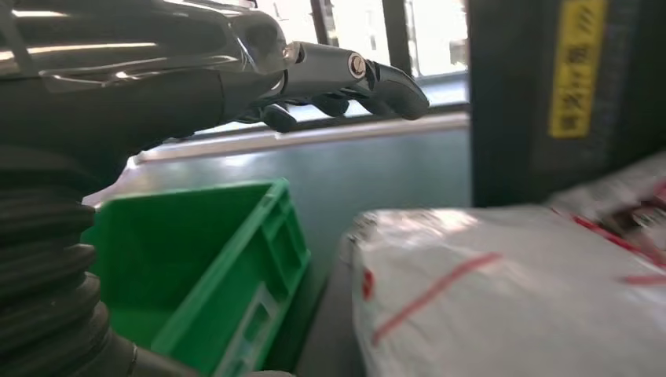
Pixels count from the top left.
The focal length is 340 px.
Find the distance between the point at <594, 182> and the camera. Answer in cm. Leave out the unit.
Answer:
23.8
